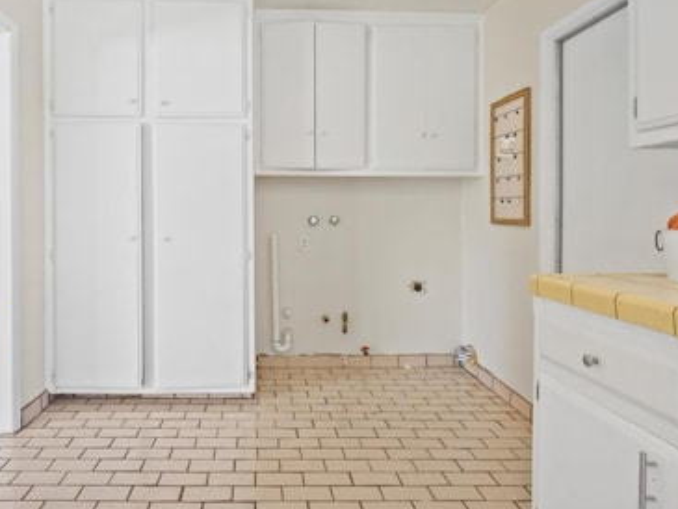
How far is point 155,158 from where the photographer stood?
3.41 m

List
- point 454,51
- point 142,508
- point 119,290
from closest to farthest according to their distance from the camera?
point 142,508 < point 119,290 < point 454,51

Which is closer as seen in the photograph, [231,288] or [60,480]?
[60,480]

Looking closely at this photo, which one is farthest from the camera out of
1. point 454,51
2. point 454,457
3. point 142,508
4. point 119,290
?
point 454,51

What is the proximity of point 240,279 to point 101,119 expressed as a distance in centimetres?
122

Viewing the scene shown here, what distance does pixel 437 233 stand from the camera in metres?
4.47

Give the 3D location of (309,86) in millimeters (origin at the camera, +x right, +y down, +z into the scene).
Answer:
(-198, -1090, 3904)

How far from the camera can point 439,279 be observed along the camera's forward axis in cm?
448

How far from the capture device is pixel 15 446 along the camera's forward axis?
2.81 metres

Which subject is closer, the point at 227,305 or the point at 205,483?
the point at 205,483

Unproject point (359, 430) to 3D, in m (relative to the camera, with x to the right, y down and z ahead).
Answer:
(0.09, 0.87, 3.18)

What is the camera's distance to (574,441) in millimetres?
1728

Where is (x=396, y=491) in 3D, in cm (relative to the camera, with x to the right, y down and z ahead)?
(21, 92, 251)

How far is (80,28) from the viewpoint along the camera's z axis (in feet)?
10.8

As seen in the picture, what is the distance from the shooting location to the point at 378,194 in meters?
4.40

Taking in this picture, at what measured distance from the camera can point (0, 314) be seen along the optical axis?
296 cm

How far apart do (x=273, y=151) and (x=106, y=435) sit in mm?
1943

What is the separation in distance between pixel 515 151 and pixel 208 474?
2370 mm

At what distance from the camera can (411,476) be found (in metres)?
2.65

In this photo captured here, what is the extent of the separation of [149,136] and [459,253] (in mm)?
2320

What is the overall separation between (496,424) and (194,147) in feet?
7.25

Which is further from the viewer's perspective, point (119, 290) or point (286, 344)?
point (286, 344)

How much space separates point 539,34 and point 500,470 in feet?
7.01
